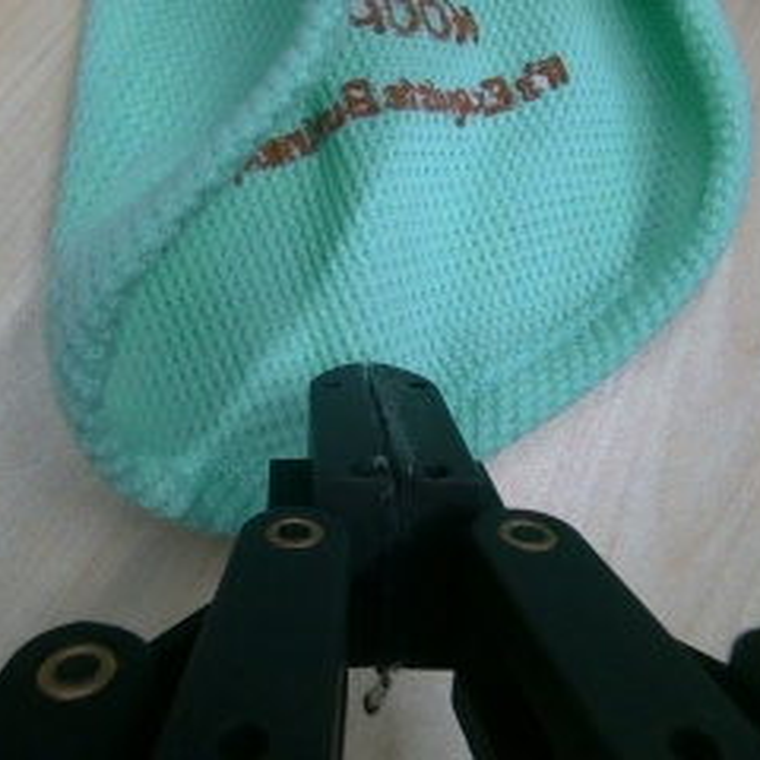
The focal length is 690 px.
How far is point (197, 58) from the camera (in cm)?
12.8
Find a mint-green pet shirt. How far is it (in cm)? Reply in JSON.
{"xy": [416, 185], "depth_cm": 12.4}
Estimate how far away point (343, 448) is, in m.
0.082
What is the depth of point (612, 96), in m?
0.140
